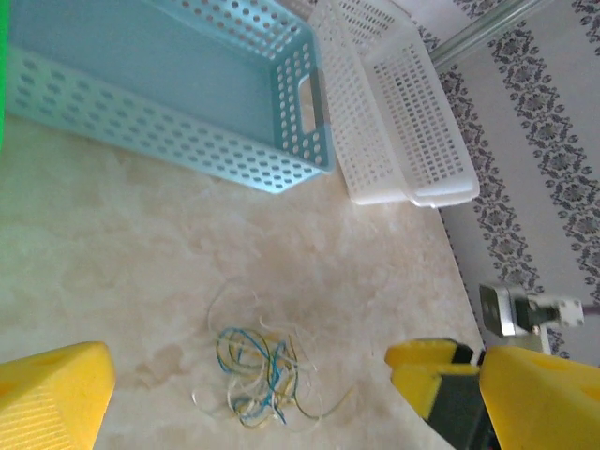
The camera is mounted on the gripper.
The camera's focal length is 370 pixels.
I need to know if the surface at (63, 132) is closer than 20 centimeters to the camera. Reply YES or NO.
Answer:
NO
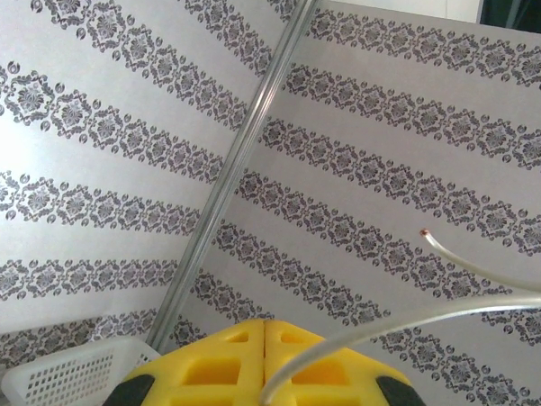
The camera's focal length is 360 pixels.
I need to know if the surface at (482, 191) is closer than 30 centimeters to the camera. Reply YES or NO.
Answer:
NO
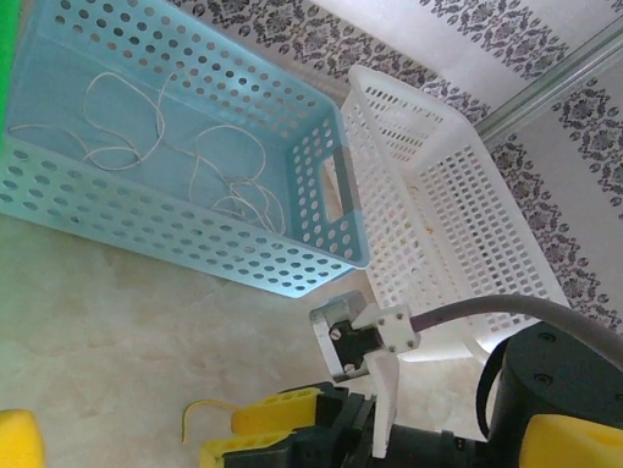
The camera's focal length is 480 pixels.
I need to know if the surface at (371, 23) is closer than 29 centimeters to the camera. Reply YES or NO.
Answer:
NO
